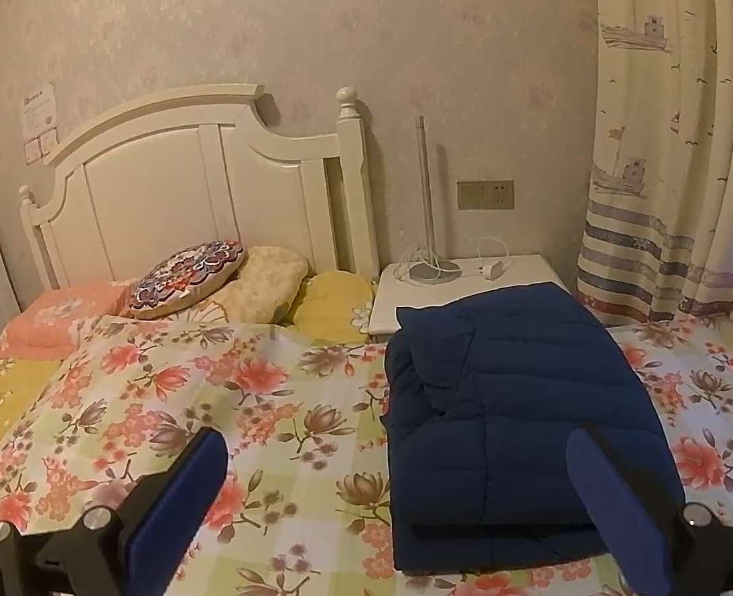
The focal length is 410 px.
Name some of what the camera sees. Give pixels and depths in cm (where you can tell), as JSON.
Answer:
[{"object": "white nightstand", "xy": [523, 274]}, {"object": "floral bedspread", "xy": [237, 401], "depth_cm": 52.0}]

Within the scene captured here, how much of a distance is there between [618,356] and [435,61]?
1.006 metres

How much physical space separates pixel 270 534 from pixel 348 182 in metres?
0.998

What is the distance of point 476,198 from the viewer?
1.200 meters

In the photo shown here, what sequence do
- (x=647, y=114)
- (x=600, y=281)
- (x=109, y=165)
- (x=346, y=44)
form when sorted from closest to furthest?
(x=647, y=114), (x=600, y=281), (x=346, y=44), (x=109, y=165)

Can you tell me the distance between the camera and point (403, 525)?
291 mm

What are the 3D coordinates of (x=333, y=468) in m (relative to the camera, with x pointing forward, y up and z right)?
(0.412, -0.180, -0.037)

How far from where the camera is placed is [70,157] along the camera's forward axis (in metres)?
1.215

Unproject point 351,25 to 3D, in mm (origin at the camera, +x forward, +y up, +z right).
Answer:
(1020, 794, -58)

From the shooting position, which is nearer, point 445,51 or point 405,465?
point 405,465

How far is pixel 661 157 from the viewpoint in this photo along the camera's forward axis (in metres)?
0.739

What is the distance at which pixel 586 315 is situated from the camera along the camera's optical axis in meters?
0.436

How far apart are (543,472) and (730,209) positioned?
0.534m

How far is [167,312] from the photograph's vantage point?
0.990 meters

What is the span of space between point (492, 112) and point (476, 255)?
17.77 inches

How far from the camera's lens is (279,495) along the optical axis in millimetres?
384

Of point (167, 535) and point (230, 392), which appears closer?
point (167, 535)

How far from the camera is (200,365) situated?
21.57 inches
